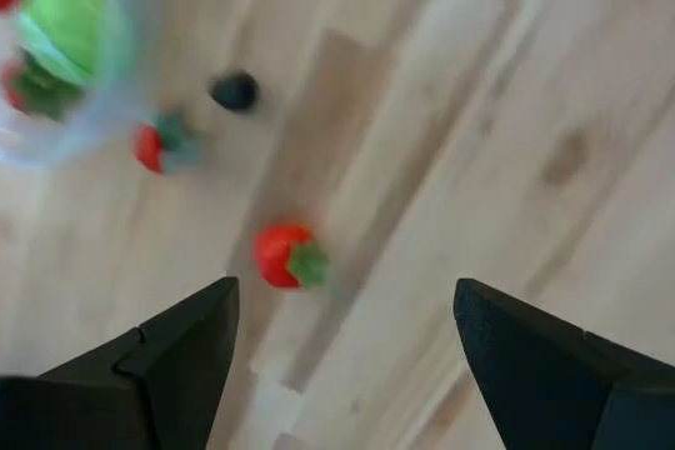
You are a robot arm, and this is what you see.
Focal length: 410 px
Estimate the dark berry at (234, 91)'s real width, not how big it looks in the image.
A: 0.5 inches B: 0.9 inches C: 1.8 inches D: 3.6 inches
B

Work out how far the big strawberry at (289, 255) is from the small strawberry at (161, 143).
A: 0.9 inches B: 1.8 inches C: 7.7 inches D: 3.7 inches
D

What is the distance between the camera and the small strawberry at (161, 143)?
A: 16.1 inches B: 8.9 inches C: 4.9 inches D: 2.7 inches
B

